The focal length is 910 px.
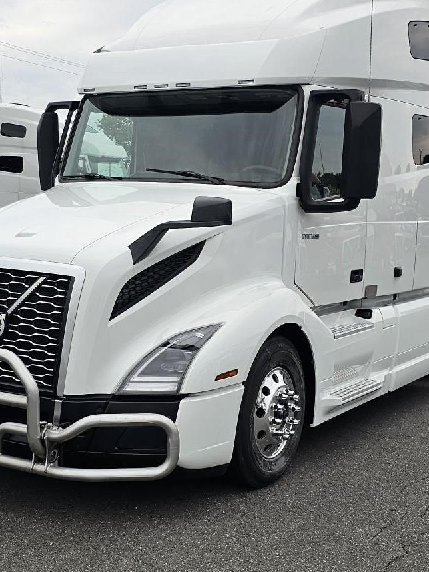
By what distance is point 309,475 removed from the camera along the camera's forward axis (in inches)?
225

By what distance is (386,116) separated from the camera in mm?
6751

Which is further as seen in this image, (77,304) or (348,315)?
(348,315)

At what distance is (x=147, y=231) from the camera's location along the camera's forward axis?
4939mm

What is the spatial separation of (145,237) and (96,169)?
1598mm

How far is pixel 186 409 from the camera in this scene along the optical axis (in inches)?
187

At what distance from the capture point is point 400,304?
725cm

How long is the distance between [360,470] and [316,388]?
1.96 feet

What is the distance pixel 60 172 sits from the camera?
648 centimetres

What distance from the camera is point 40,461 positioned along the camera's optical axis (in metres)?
4.66

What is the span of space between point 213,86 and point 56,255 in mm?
1749

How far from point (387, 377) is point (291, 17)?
279 centimetres

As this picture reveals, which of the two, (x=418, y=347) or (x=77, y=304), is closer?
(x=77, y=304)

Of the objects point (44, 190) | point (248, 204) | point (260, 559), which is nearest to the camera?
point (260, 559)

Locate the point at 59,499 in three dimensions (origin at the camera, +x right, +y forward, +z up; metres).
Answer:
(-0.88, 5.15, -1.21)

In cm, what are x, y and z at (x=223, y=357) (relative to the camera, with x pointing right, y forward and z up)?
(5, 494, -39)

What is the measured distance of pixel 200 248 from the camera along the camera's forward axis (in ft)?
16.8

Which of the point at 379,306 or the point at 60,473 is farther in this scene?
the point at 379,306

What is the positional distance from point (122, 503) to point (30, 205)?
201cm

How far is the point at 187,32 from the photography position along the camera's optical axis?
6.31 m

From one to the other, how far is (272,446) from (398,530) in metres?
1.03

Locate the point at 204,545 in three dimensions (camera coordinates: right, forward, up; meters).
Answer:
(-0.05, 4.50, -1.30)

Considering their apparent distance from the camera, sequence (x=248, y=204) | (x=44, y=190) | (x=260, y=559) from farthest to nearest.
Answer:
(x=44, y=190)
(x=248, y=204)
(x=260, y=559)
